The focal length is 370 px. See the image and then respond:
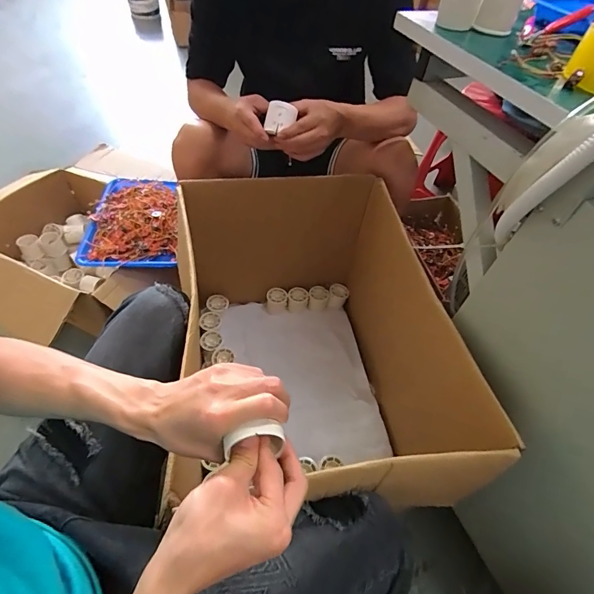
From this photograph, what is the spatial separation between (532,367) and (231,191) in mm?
616

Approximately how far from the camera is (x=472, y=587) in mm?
698

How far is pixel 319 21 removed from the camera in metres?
0.738

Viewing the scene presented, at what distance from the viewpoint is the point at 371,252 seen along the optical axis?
0.748 meters

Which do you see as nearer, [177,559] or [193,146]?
[177,559]

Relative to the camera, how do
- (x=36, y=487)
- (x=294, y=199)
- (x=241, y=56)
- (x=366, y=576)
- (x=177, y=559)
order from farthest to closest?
(x=241, y=56) > (x=294, y=199) > (x=36, y=487) > (x=366, y=576) > (x=177, y=559)

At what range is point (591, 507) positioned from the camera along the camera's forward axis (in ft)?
1.714

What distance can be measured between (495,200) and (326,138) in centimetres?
30.6

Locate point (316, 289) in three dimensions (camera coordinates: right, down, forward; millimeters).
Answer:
(53, -22, 1022)

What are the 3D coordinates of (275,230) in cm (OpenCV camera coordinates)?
(-4.5, -14.1, 78.0)

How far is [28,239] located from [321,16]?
94.5 cm

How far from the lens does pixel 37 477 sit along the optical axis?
454mm

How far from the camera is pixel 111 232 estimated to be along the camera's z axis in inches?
35.16

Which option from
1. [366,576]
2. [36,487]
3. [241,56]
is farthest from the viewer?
[241,56]

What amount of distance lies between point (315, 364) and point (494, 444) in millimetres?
505

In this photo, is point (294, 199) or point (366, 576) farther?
point (294, 199)

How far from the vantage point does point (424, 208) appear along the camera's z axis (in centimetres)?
112.9

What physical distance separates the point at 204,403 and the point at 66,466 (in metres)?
0.294

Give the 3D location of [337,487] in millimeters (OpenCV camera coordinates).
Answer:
(50, 232, 448)

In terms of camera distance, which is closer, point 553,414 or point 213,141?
point 553,414

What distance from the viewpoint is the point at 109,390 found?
33.9cm

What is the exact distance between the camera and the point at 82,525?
0.412 m

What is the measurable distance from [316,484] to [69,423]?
314 mm
